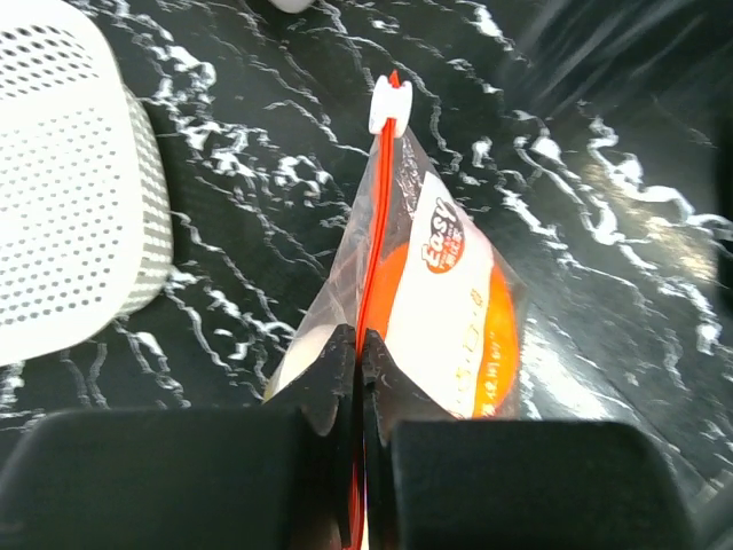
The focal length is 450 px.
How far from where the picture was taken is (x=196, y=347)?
357 mm

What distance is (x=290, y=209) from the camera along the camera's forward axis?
1.164ft

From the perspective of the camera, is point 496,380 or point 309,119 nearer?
point 496,380

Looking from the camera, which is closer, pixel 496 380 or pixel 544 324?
pixel 496 380

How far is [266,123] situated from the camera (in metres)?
0.361

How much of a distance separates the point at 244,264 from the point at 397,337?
0.236 m

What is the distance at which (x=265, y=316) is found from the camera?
35.2 cm

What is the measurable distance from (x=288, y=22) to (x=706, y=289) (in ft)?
1.249

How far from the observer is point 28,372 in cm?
37.3

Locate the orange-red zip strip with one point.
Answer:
[379, 229]

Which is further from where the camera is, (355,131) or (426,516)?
(355,131)

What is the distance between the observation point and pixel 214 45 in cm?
37.0

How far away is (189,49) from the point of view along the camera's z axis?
1.222ft

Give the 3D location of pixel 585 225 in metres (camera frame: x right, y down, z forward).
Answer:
(0.161, -0.040, 0.328)

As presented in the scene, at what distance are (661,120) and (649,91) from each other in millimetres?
24

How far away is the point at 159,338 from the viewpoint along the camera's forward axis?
36.1 centimetres

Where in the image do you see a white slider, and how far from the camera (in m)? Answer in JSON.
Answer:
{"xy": [391, 101], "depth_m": 0.126}

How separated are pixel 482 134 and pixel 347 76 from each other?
11.7 centimetres

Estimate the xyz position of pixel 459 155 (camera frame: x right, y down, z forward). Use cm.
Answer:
(7.0, -9.5, 34.2)
